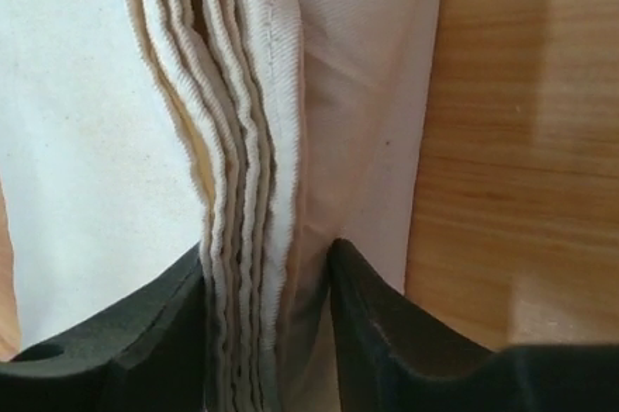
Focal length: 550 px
am i left of the cloth @ (206,20)
No

How far must the jaws travel forward to reach the level of the cloth @ (206,20)? Reply in plain English.
Around 1.2 cm to go.

